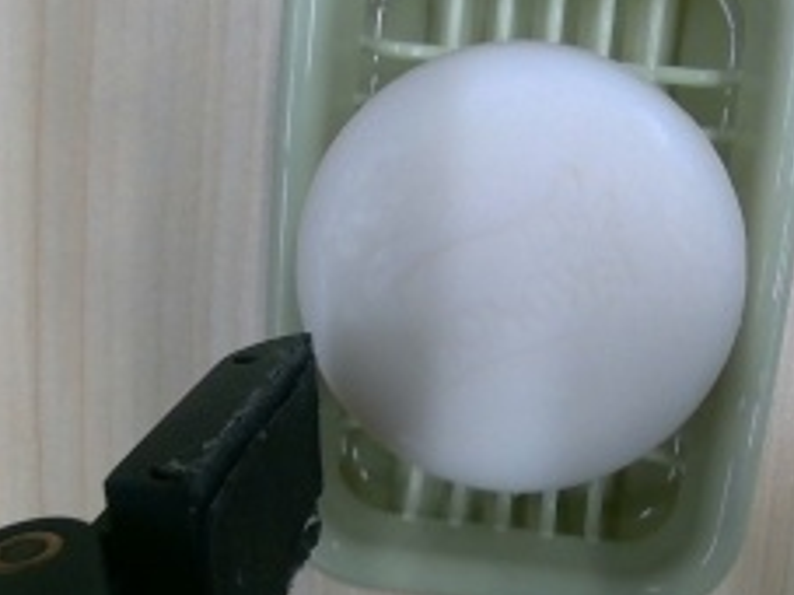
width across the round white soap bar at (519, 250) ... 6 centimetres
